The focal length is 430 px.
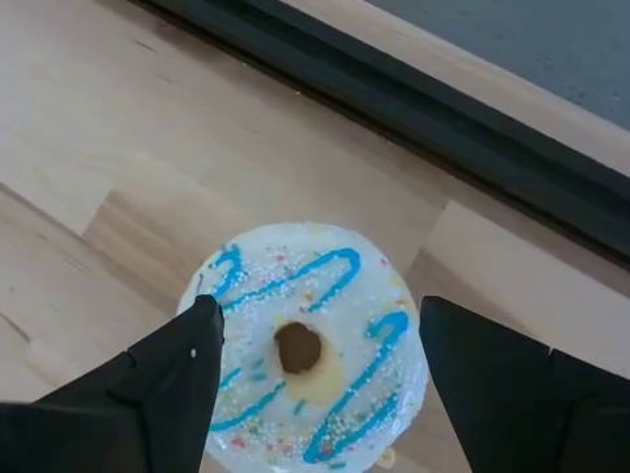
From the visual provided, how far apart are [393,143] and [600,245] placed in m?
0.08

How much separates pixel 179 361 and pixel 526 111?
0.15 m

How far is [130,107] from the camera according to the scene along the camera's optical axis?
0.17m

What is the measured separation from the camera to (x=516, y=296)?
6.05 inches

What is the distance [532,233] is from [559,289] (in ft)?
0.07

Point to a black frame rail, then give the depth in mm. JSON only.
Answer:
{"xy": [412, 113], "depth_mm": 148}

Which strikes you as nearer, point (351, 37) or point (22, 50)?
point (351, 37)

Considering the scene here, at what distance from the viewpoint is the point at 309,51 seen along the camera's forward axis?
154 millimetres

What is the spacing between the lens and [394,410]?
0.12m

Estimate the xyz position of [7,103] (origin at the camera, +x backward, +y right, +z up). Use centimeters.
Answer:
(-17.1, -13.1, 5.7)

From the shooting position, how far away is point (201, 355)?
0.08m

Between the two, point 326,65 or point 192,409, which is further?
point 326,65

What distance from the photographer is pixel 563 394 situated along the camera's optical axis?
0.207 feet

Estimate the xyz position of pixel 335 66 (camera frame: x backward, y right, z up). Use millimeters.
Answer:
(-154, 7, 60)

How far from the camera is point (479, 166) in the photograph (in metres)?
0.15

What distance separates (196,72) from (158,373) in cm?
13.7

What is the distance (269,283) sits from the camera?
0.422 feet
